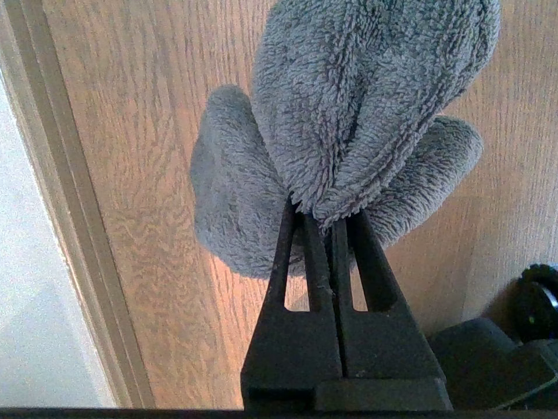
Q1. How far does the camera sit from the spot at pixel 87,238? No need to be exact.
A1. 47 centimetres

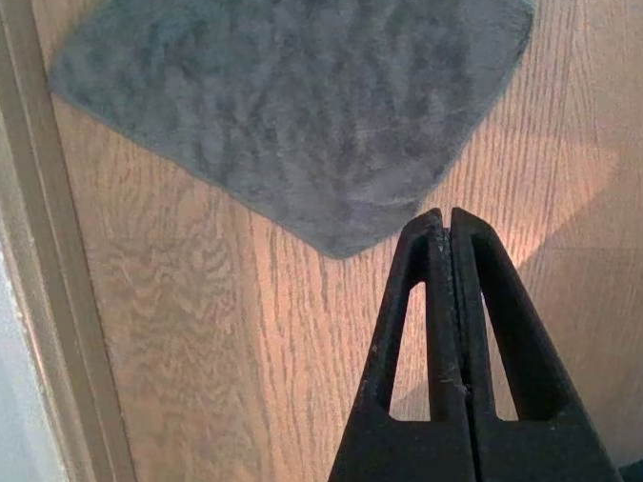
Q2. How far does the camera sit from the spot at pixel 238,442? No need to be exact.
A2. 58 centimetres

